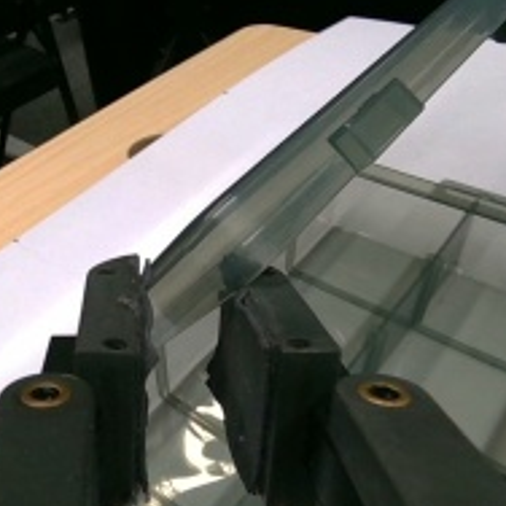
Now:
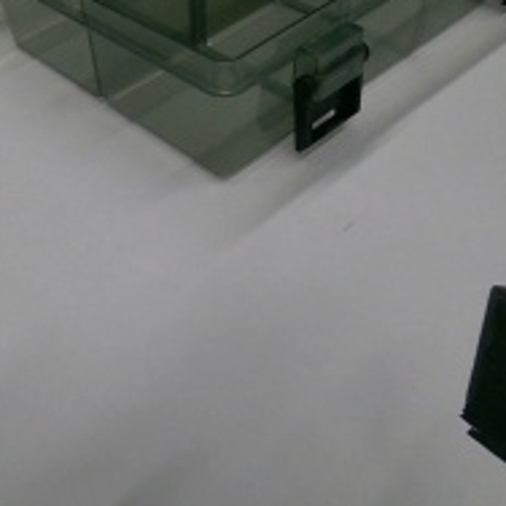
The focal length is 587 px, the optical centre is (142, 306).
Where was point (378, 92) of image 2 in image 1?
out of view
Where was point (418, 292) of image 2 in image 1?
out of view
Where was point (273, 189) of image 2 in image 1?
out of view
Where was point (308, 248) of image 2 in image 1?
out of view
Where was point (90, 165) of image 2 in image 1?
out of view
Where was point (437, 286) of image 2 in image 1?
out of view
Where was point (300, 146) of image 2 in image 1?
out of view
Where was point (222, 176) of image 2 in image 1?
out of view
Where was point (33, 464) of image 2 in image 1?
out of view
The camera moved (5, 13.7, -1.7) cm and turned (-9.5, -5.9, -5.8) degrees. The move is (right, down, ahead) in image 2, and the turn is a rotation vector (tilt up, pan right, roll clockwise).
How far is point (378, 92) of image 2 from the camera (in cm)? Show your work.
Same point in image 1: out of view, so can't triangulate
Depth by eye ≈ 20.5 cm
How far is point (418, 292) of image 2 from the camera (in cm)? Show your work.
Same point in image 1: out of view, so can't triangulate
Depth by eye ≈ 15.4 cm
